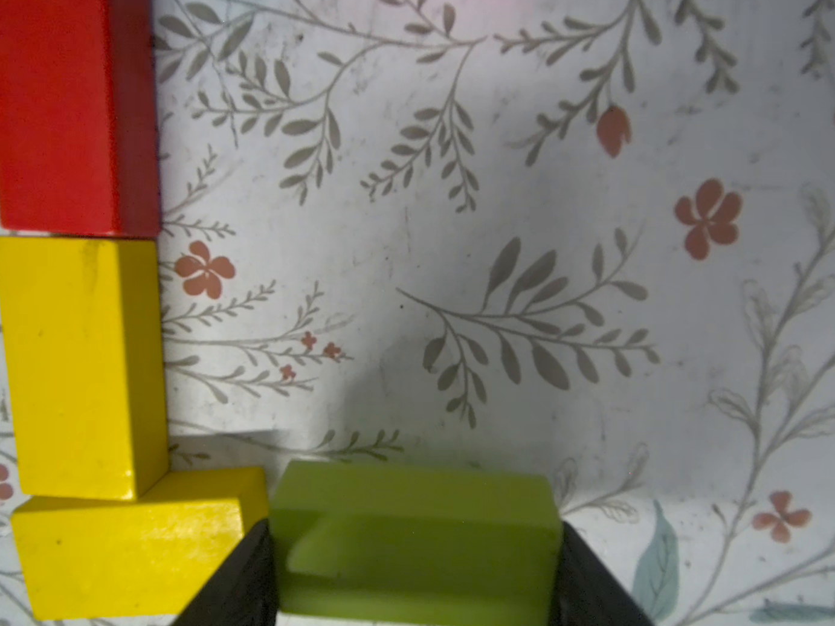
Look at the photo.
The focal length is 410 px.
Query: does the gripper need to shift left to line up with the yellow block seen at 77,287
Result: Yes
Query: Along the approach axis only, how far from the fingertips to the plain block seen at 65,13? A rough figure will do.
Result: In the pointing direction, the distance still to close between the jaws and the plain block seen at 65,13 is 4 centimetres.
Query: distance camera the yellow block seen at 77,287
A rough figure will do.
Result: From where the picture was taken, the yellow block seen at 77,287 is about 9 centimetres away.
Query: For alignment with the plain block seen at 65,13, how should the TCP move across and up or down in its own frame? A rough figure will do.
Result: Aligning the claw with the plain block seen at 65,13 in the gripper's own frame takes 8 centimetres left and 10 centimetres up.
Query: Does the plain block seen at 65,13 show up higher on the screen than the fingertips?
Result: Yes.
